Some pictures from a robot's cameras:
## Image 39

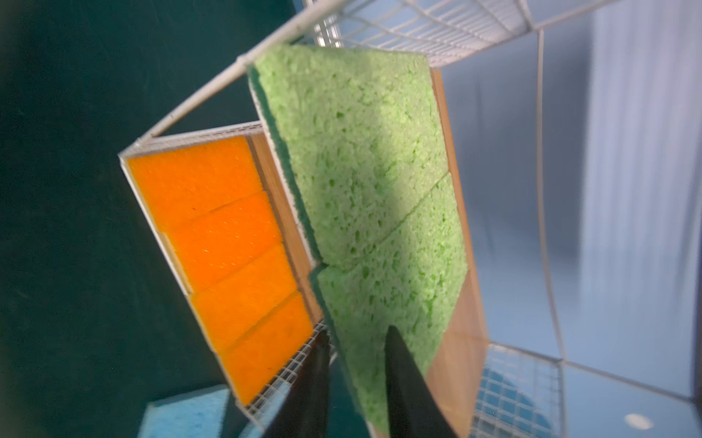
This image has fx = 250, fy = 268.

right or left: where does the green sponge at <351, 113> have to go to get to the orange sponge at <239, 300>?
left

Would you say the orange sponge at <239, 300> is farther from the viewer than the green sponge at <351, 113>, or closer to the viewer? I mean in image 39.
farther

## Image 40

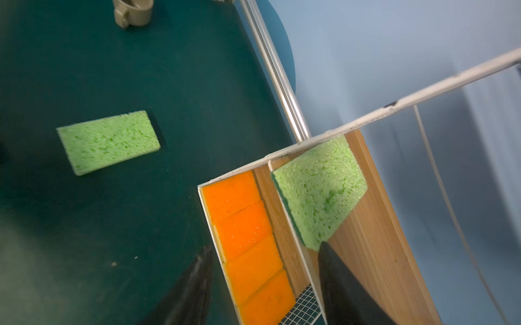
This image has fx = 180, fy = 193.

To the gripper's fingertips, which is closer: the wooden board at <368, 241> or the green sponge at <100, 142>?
wooden board

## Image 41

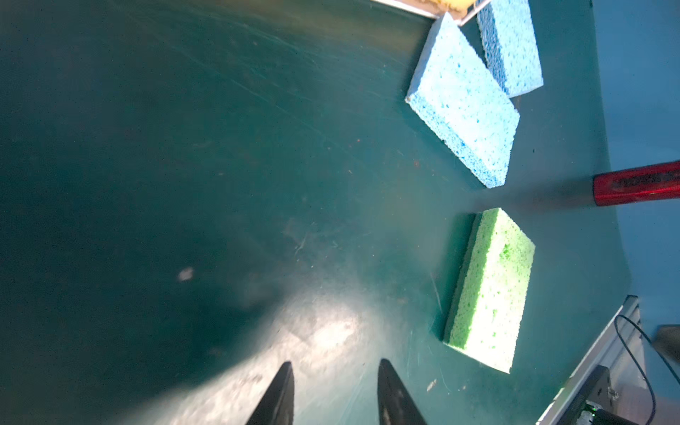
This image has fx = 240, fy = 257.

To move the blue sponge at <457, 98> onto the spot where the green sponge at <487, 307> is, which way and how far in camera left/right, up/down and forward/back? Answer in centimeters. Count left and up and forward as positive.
[-2.5, -15.1, 0.2]

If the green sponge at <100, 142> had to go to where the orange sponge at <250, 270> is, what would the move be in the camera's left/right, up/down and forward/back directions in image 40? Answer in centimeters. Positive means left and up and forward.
[-23.2, -22.7, 6.4]

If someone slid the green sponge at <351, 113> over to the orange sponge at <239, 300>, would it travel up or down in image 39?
down

